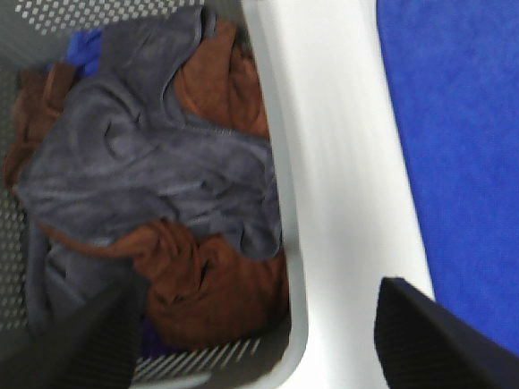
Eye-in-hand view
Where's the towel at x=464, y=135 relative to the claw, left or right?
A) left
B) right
B) right
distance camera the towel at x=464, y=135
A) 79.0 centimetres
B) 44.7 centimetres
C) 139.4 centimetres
B) 44.7 centimetres
